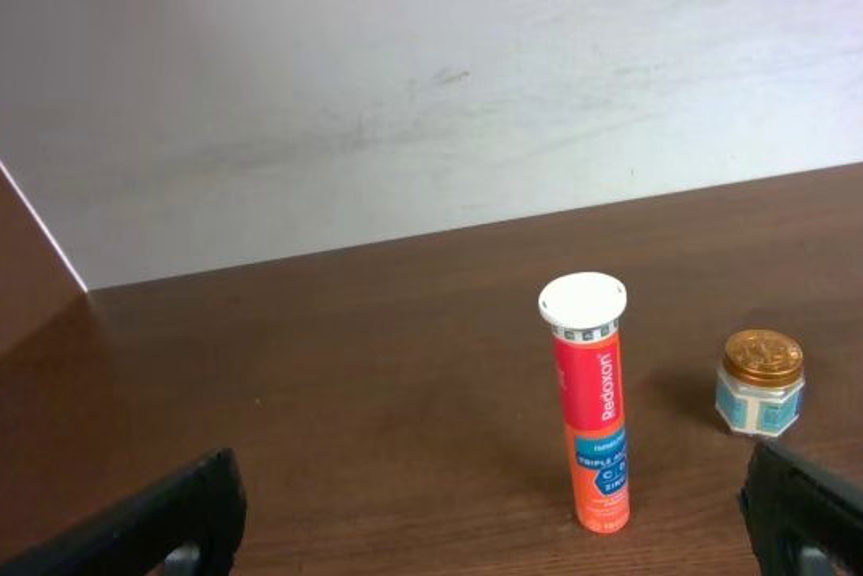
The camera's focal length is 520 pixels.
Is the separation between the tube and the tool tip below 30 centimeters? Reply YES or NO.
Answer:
YES
